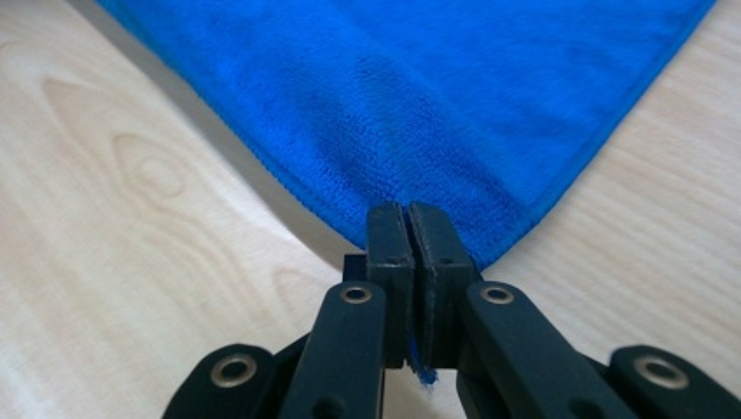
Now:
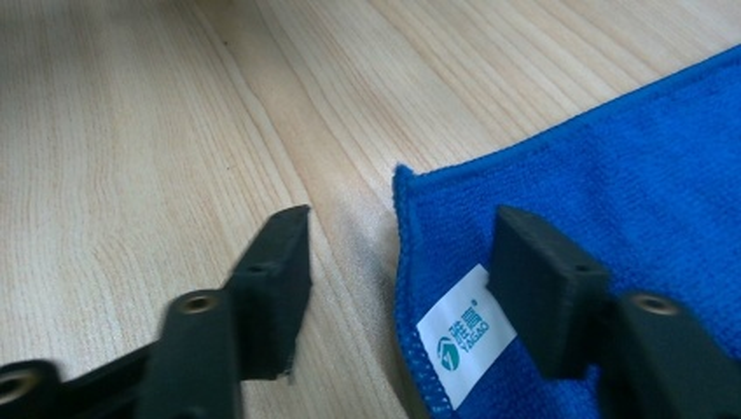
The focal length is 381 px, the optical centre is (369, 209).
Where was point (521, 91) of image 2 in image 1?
out of view
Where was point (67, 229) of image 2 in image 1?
out of view
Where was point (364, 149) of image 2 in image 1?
out of view
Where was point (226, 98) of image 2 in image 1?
out of view
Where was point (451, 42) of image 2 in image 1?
out of view
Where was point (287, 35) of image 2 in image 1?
out of view
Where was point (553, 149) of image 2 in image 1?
out of view
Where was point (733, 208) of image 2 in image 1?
out of view
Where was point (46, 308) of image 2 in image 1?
out of view
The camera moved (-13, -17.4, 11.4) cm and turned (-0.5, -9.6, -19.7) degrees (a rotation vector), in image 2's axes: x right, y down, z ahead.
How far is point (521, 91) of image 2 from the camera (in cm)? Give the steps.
Same point in image 1: out of view, so can't triangulate
Depth by eye ≈ 14.5 cm
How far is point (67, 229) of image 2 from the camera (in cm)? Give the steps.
Same point in image 1: out of view, so can't triangulate
Depth by eye ≈ 12.2 cm
